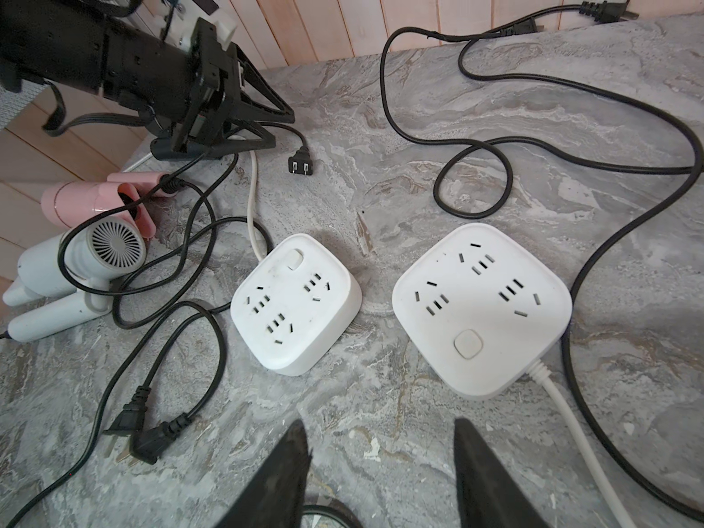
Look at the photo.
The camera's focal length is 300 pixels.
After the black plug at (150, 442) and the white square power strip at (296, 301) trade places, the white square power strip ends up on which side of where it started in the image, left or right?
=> Left
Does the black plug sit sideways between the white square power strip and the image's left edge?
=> Yes
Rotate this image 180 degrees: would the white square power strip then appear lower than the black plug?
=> Yes
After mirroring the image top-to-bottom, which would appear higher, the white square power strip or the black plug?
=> The black plug
